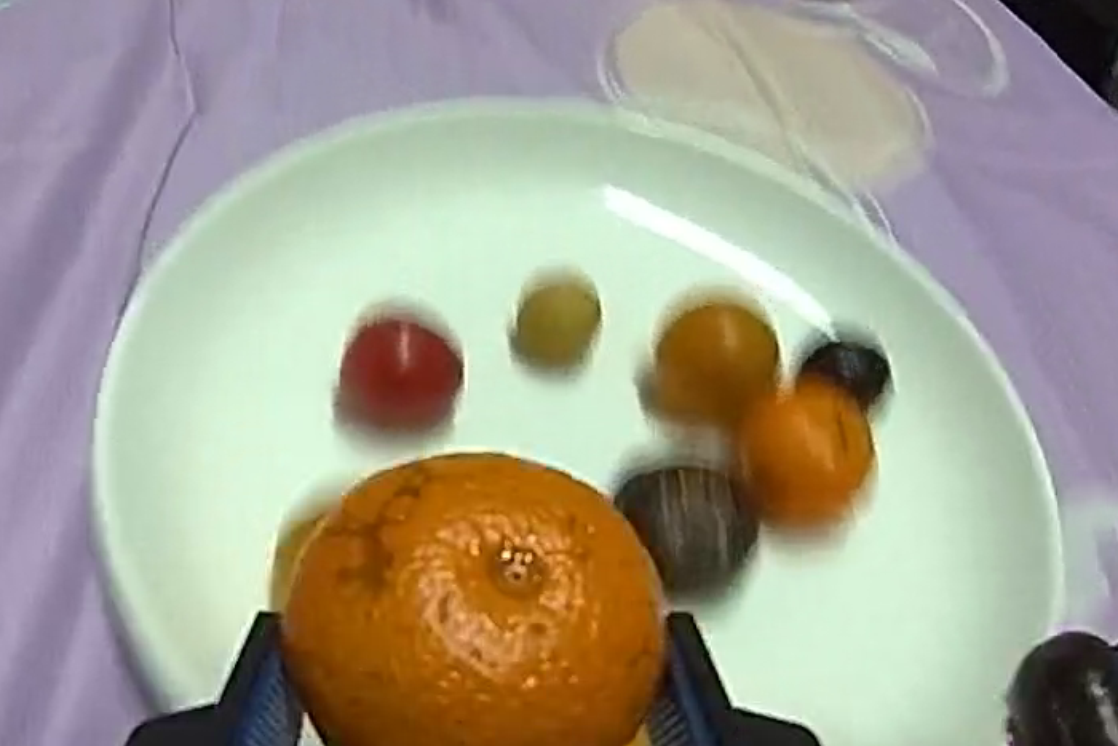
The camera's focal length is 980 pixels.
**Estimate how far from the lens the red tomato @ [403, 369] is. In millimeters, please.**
Roughly 246 mm from the viewpoint.

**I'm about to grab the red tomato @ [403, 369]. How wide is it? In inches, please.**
About 1.2 in, judging by the image.

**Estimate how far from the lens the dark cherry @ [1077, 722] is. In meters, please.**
Roughly 0.123 m.

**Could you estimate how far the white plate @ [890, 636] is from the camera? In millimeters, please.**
Approximately 239 mm.

